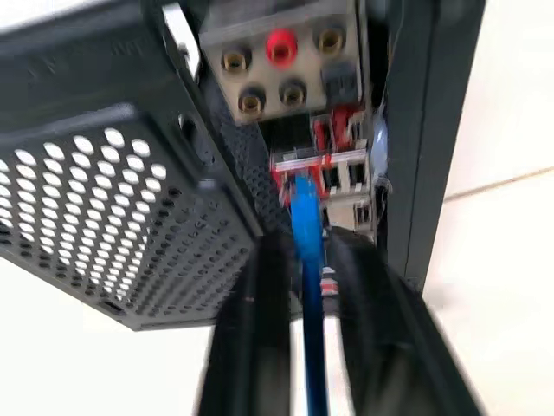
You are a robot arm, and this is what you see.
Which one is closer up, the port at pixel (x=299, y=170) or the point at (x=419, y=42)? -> The point at (x=419, y=42)
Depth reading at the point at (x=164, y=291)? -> Approximately 0.181 m
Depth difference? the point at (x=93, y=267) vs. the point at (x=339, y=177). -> Approximately 0.040 m
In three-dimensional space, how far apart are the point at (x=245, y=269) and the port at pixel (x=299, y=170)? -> Approximately 0.050 m
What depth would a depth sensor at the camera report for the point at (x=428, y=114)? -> Approximately 0.096 m
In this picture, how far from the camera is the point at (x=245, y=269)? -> Approximately 0.076 m
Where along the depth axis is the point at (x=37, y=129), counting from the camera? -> Approximately 0.095 m
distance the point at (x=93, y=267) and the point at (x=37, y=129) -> Approximately 0.083 m
